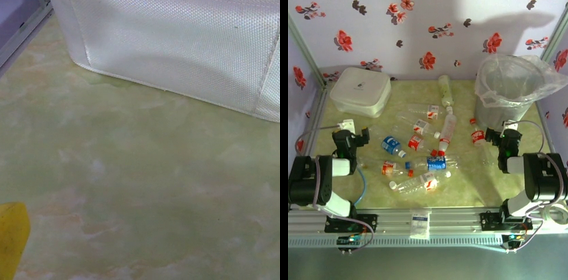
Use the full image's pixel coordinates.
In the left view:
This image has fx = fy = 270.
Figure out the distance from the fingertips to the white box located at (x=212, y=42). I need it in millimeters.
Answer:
118 mm
